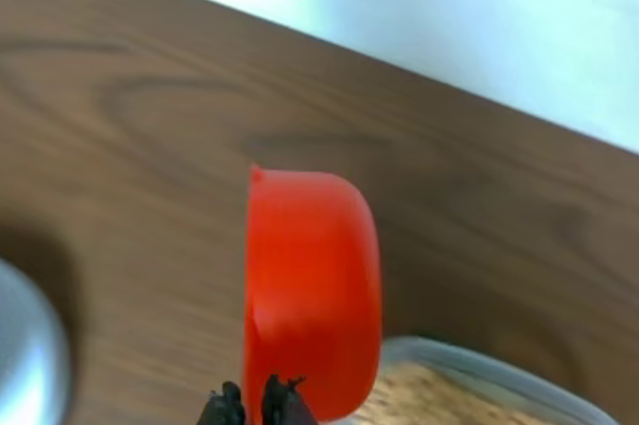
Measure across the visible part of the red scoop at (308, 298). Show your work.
True span: about 2.9 cm
Endpoints: (247, 297), (381, 301)
Apparent span = sqrt((381 - 247)^2 + (301 - 297)^2) = 134 px
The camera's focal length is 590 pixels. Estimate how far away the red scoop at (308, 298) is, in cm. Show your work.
Depth = focal length * true span / apparent span = 590 * 2.9 / 134 = 12.8 cm
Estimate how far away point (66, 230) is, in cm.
37.2
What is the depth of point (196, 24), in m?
0.435
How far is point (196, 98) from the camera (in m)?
0.415
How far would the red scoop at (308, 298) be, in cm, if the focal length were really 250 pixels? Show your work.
Depth = focal length * true span / apparent span = 250 * 2.9 / 134 = 5.4 cm
